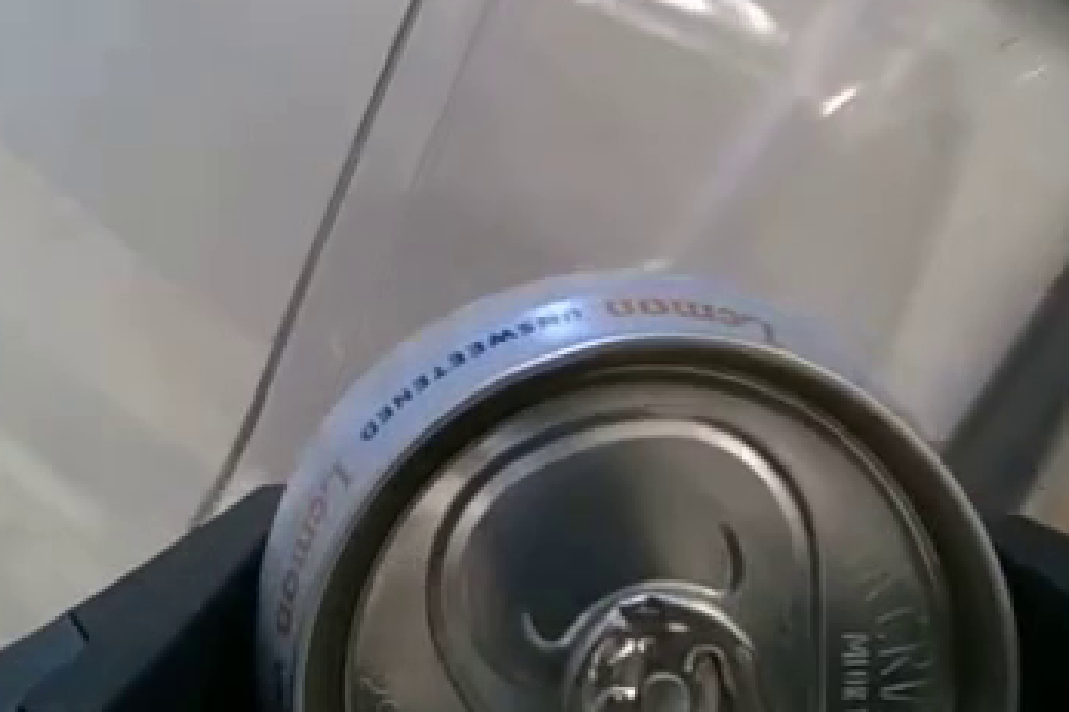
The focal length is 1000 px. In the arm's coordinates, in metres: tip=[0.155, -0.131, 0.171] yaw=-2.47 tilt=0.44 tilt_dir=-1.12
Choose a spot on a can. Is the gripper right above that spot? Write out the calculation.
Can: at (636, 633)
Going straight down, the gripper lands at: (606, 527)
Gap right in the image ≈ -0.002 m
Gap up in the image ≈ -0.007 m
Image right, in the arm's axes = (cos(yaw), sin(yaw)) = (cos(-2.47), sin(-2.47)) = (-0.783, -0.622)
Image up, in the arm's axes = (-sin(yaw), cos(yaw)) = (0.622, -0.783)
Move = gap right × image right + gap up × image up = -0.002 × (-0.783, -0.622) + (-0.007) × (0.622, -0.783) = (-0.003, 0.007) m
Goal = tip + move = (0.155, -0.131) + (-0.003, 0.007) = (0.152, -0.124) m
Length of the move = √((-0.003)² + 0.007²) = 0.008 m
Lined up (within 0.02 m)? 0.008 < 0.02, so yes
